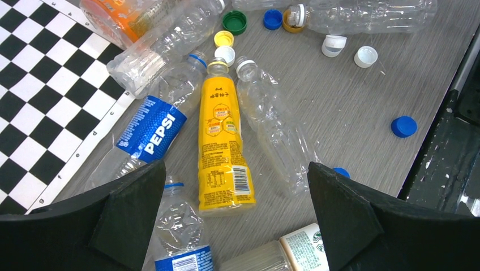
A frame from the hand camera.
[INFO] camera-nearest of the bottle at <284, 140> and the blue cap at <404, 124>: the bottle
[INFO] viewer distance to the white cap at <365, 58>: 37.3 centimeters
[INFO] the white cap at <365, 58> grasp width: 3.7 centimeters
